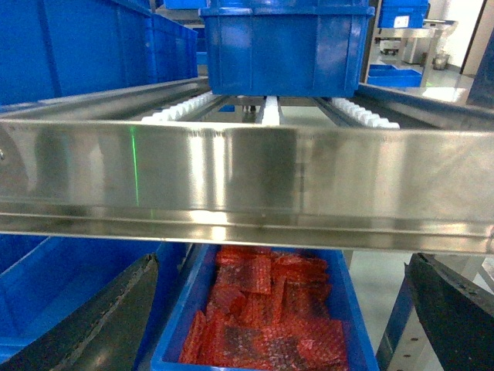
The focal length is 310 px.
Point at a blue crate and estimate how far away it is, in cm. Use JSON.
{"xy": [342, 301], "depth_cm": 65.5}
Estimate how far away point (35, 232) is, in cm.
26.1
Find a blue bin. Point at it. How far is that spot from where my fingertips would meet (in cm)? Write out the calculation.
Where the fingertips would meet: pixel (279, 262), depth ≈ 10.1 cm
Blue bin: pixel (283, 50), depth ≈ 63.9 cm
Forward = object depth - fingertip depth = 63.9 - 10.1 = 53.8 cm
Right of the fingertips ≈ 5.7 cm
Down from the fingertips ≈ -31.7 cm
Total distance = √(forward² + right² + down²) = √(53.8² + 5.7² + (-31.7)²) = 62.7 cm
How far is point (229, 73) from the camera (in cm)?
67.2
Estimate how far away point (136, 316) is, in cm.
8.4
